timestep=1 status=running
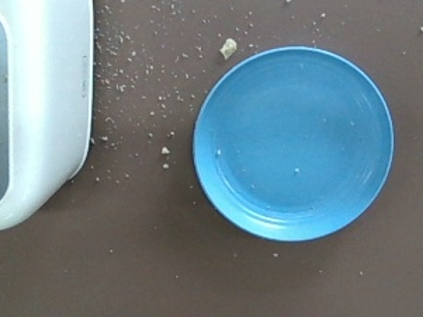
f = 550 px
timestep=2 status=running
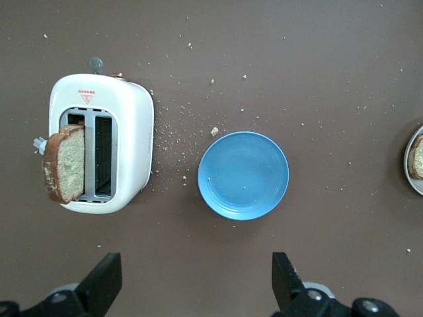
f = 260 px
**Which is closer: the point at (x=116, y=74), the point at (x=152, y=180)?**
The point at (x=116, y=74).

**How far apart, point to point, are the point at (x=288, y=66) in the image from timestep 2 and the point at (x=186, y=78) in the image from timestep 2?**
21.3 centimeters.

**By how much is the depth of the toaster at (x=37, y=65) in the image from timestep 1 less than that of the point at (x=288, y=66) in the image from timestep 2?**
15.1 centimeters.

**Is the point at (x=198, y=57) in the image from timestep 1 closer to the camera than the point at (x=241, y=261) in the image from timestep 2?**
Yes.

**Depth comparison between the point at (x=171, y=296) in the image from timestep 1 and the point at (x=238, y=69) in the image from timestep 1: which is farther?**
The point at (x=171, y=296) in the image from timestep 1.

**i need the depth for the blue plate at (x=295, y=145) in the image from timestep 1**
55.1 centimeters.

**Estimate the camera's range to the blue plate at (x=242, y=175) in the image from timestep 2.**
57.1 centimeters.

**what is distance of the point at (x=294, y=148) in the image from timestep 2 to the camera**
56.8 centimeters.

